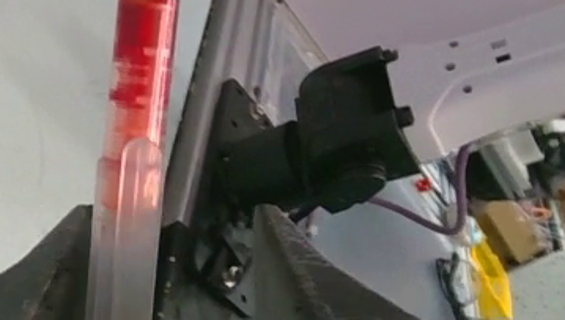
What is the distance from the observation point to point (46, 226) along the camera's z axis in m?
0.351

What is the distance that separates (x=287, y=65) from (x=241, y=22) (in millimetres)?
78

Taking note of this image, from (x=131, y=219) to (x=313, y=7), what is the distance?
2.278ft

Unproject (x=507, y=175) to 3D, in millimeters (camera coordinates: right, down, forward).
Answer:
(451, 30, 1458)

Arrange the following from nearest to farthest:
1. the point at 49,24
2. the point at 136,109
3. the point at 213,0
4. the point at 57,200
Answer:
1. the point at 136,109
2. the point at 57,200
3. the point at 49,24
4. the point at 213,0

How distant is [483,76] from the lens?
16.30 inches

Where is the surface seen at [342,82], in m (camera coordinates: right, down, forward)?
(0.037, -0.051, 0.451)

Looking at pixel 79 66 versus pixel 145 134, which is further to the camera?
pixel 79 66

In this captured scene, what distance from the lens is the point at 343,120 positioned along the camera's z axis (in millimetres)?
440

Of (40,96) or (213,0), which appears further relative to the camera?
(213,0)

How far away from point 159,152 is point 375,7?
0.693 m

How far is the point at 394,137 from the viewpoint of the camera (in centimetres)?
42.3

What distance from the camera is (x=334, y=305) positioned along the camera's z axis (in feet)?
0.295

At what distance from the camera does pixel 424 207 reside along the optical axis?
92.9cm

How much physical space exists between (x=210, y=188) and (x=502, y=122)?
196 millimetres

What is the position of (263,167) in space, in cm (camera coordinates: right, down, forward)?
(-1.5, 0.5, 47.9)

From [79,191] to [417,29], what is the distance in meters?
0.511

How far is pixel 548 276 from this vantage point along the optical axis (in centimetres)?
379.3

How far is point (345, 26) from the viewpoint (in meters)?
0.789

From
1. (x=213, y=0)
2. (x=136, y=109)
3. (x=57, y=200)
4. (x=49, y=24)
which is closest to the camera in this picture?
(x=136, y=109)

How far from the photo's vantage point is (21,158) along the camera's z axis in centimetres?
35.1

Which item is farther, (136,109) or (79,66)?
(79,66)

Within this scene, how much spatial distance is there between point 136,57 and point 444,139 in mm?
345
